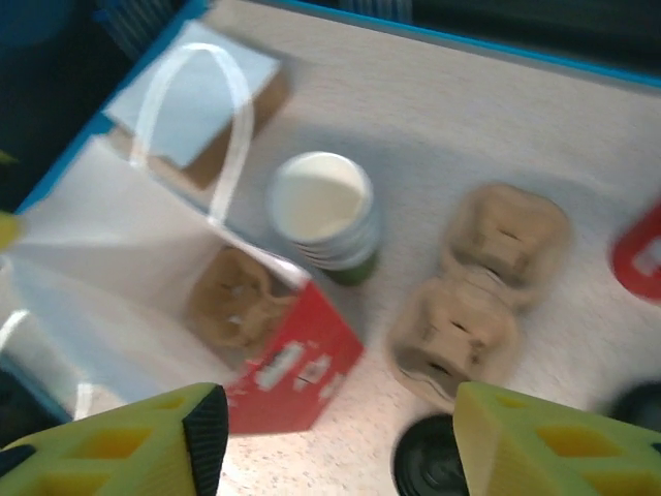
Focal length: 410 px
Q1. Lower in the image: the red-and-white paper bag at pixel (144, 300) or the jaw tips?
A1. the jaw tips

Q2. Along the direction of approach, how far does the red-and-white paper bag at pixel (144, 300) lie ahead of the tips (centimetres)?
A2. roughly 26.7cm

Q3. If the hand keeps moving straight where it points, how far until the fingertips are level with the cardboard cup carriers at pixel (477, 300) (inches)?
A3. roughly 9.2in

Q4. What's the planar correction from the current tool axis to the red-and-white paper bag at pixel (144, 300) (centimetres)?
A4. left 18.9cm / down 14.7cm

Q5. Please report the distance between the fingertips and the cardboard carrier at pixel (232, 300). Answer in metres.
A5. roughly 0.411m

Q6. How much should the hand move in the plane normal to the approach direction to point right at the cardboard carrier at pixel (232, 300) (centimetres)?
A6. left 12.2cm / down 19.4cm

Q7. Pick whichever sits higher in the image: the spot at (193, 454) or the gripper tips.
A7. the gripper tips

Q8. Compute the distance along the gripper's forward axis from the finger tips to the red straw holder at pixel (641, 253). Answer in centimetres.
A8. roughly 26.5cm

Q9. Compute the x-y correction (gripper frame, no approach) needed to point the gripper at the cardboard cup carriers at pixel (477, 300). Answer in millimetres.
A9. right 126mm / down 123mm

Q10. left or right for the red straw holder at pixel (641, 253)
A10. right

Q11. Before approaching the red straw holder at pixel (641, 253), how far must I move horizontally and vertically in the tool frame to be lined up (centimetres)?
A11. right 28.4cm / down 9.3cm

